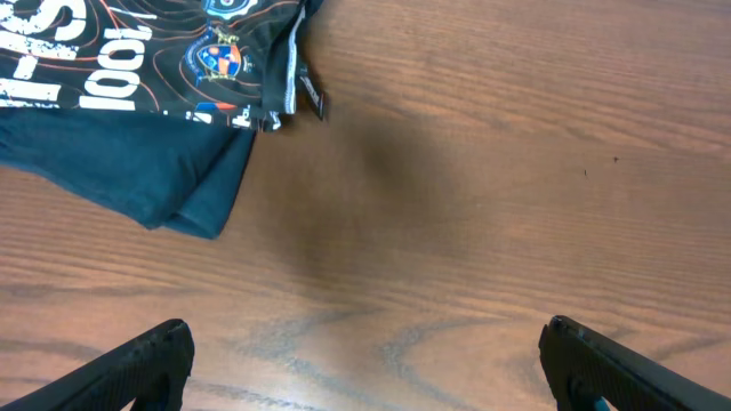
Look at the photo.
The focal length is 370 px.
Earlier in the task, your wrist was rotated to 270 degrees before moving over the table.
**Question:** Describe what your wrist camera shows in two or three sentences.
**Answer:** A dark printed shirt with white lettering and a colourful crest lies in the upper left on a brown wood-grain surface, with plain dark fabric showing below it. The rest of the surface is mostly empty apart from a couple of tiny dark specks. Two black gripper fingers reach in from the bottom corners.

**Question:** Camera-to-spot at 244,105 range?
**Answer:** roughly 10.3 inches

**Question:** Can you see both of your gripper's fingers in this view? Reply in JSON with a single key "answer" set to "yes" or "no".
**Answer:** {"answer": "yes"}

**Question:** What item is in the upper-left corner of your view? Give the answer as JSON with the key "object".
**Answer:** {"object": "shirt"}

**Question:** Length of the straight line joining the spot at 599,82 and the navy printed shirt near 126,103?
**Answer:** roughly 17.2 inches

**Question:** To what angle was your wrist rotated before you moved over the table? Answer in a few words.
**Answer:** 270 degrees

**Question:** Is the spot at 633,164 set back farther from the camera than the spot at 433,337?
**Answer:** yes

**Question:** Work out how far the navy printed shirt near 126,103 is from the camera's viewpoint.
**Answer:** roughly 9.6 inches

